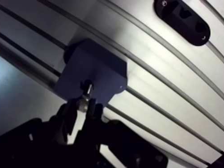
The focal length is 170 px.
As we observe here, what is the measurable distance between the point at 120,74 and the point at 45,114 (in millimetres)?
197

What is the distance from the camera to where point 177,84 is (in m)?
0.284

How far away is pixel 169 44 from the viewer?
0.258 metres

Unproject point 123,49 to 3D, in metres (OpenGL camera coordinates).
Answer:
(0.019, 0.056, -0.276)

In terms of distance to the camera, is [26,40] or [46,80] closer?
[26,40]

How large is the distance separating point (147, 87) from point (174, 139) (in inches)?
5.45

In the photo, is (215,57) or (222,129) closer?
(215,57)

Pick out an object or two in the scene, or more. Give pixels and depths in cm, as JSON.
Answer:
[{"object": "table", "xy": [197, 89], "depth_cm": 28.4}]

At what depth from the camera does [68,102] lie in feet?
0.541

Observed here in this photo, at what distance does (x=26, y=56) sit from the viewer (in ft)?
0.950

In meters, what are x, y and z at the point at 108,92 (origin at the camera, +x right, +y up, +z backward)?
(-0.005, -0.011, -0.225)

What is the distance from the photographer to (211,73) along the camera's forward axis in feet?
0.883

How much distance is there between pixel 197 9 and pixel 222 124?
24.5cm

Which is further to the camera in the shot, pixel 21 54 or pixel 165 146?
pixel 165 146

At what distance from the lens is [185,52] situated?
0.855 feet

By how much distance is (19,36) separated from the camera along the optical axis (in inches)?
10.78

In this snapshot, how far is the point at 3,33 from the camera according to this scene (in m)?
0.273

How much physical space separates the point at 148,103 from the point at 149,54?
9.4 cm
